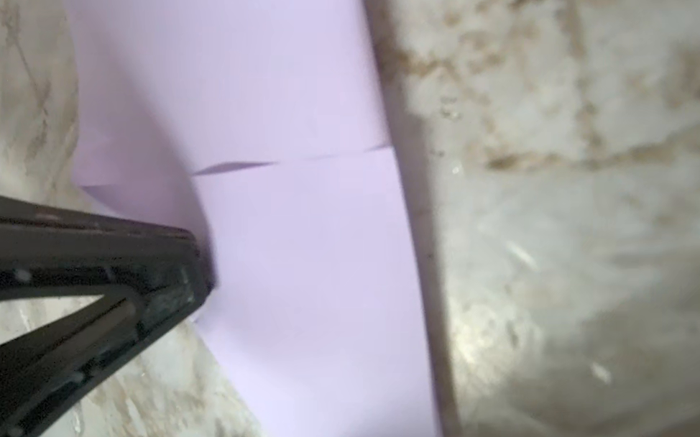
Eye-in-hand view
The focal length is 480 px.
camera to point (73,157) distance pls
(A) 8.9 centimeters
(B) 14.4 centimeters
Answer: (B)
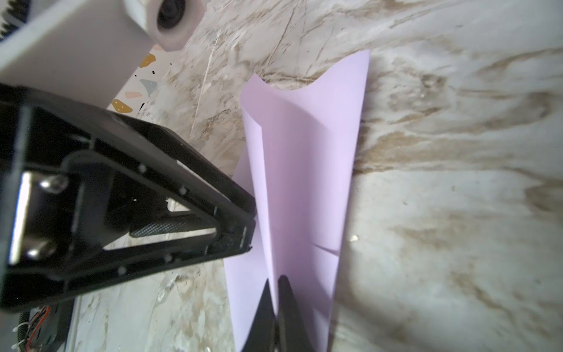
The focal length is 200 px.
camera to point (423,137) distance pls
(A) 4.8 centimeters
(B) 8.9 centimeters
Answer: (B)
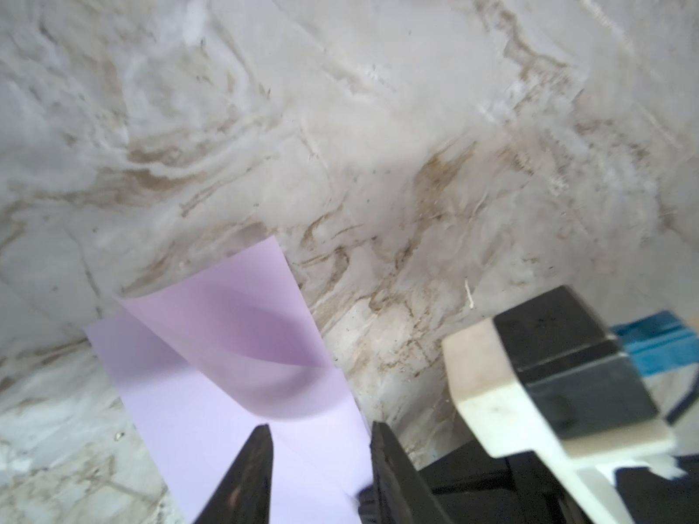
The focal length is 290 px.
camera to point (234,411) distance pls
(A) 14.2 centimeters
(B) 9.4 centimeters
(C) 21.5 centimeters
Answer: (A)
